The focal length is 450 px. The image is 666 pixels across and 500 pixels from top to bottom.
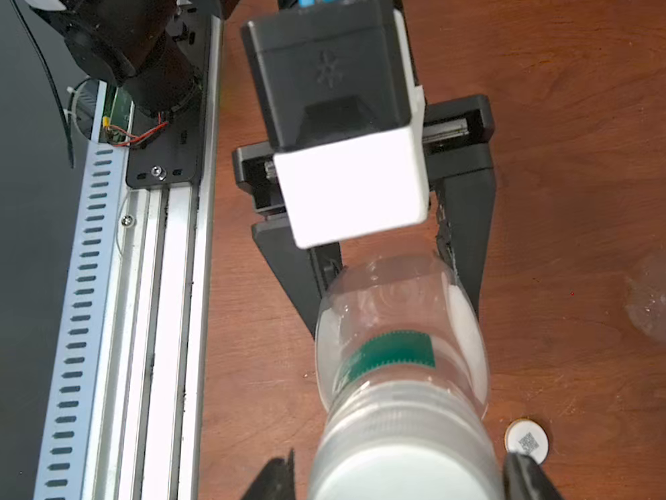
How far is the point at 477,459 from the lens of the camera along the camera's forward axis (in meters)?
0.078

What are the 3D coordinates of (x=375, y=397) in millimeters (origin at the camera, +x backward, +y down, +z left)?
(-89, 27, -9)

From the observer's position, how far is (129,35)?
0.366 metres

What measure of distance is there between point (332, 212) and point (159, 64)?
38.4 centimetres

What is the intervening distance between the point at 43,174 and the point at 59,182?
0.020 meters

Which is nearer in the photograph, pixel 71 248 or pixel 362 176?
pixel 362 176

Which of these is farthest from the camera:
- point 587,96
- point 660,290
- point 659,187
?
point 587,96

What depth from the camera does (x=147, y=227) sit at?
0.448 m

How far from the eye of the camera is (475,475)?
0.250ft

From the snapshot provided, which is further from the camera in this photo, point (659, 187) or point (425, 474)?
point (659, 187)

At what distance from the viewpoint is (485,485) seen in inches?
3.00

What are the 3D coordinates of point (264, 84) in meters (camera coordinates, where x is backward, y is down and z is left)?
(-0.088, -0.029, 0.012)

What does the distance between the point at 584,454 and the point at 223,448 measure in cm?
27.8

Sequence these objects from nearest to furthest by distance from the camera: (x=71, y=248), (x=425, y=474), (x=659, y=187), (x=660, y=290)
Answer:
(x=425, y=474), (x=660, y=290), (x=659, y=187), (x=71, y=248)

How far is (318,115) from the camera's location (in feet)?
0.287

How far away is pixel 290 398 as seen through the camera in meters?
0.380

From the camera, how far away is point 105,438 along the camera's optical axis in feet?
1.336

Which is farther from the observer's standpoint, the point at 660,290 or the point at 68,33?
the point at 68,33

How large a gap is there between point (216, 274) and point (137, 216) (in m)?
0.097

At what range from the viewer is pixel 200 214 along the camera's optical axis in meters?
0.438

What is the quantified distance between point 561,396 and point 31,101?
571 millimetres

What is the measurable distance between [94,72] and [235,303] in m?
0.212

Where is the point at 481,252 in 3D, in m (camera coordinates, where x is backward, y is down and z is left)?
(-0.161, 0.000, -0.056)
